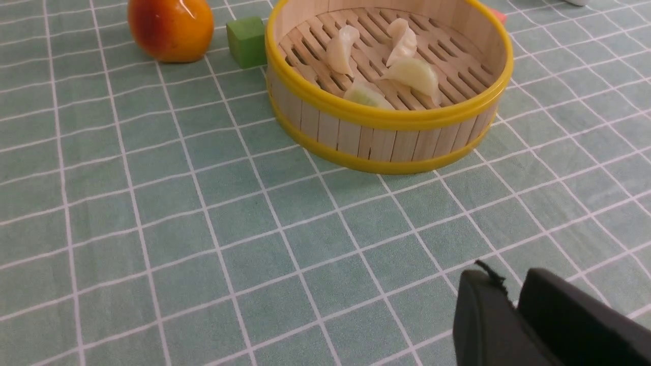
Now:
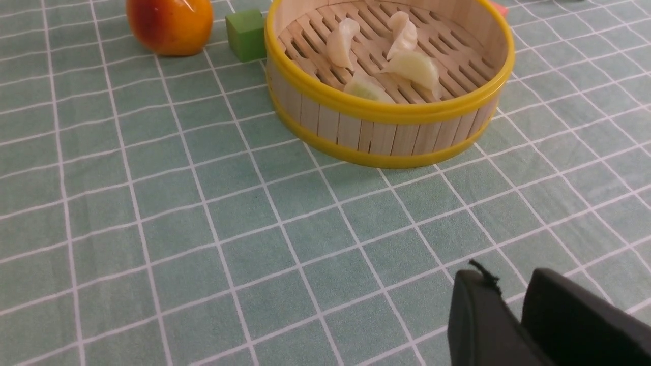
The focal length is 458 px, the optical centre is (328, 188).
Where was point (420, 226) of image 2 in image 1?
[420, 232]
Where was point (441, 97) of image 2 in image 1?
[441, 104]
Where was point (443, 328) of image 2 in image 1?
[444, 333]
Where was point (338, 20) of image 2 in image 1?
[338, 27]
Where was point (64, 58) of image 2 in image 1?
[66, 65]
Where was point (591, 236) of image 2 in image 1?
[591, 241]
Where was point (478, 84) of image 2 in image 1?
[477, 91]
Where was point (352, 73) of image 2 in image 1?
[352, 79]
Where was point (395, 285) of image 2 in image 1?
[396, 291]
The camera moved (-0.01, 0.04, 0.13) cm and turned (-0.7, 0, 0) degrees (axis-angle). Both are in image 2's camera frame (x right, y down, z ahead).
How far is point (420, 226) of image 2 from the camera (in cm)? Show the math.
Match in image 1: (420, 232)
Lens distortion: small
With the camera's turn undone = (420, 232) rotated by (0.7, 0, 0) degrees = (420, 226)
Shift in x = 420 - 420 = 0 px, too small to triangulate
Depth: about 35.7 cm
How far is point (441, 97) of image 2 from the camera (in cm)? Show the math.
Match in image 1: (441, 104)
Lens distortion: small
With the camera's turn undone = (441, 104) rotated by (0.7, 0, 0) degrees = (441, 98)
Shift in y = 98 - 97 = 1 px, too small to triangulate
Depth: about 40.4 cm
